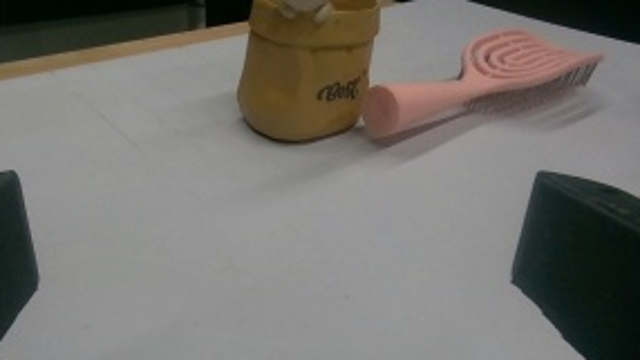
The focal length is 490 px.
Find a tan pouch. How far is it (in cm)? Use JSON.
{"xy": [309, 61], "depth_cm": 27.3}
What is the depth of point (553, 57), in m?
0.364
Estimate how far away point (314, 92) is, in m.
0.284
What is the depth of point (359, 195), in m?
0.262
